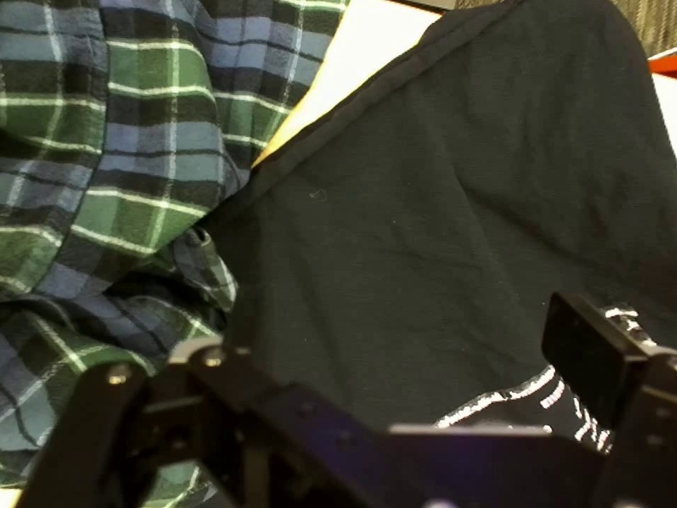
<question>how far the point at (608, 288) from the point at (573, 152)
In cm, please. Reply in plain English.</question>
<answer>Roughly 9.9 centimeters in a straight line.</answer>
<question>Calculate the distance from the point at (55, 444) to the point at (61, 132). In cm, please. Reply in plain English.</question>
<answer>Approximately 20.5 centimeters.</answer>
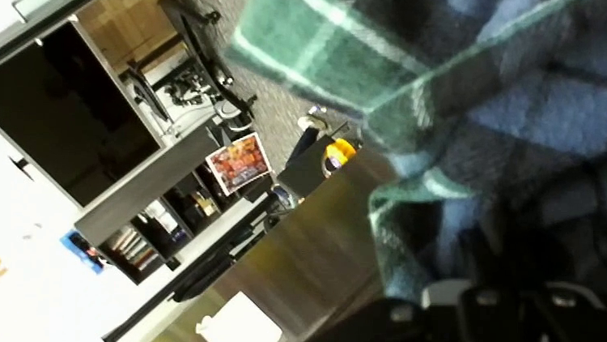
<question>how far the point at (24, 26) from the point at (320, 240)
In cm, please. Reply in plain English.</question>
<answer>Roughly 248.4 centimeters in a straight line.</answer>
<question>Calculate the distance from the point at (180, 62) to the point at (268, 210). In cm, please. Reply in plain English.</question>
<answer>Approximately 212.3 centimeters.</answer>
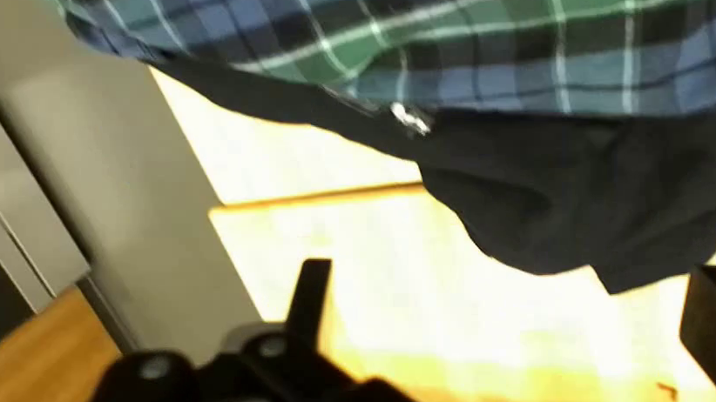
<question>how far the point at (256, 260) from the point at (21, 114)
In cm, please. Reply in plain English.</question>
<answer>Roughly 219.3 centimeters in a straight line.</answer>
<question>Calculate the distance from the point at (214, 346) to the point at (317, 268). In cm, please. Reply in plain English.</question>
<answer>Approximately 265.5 centimeters.</answer>
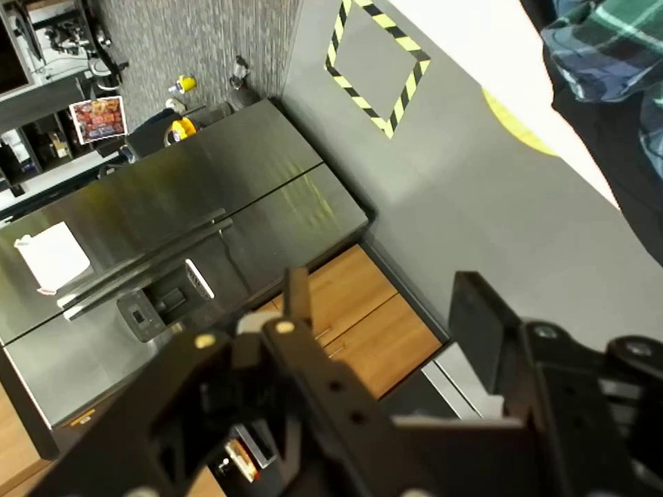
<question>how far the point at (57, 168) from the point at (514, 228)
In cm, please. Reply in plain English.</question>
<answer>Roughly 527.5 centimeters in a straight line.</answer>
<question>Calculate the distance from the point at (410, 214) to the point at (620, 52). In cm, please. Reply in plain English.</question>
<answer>Approximately 220.1 centimeters.</answer>
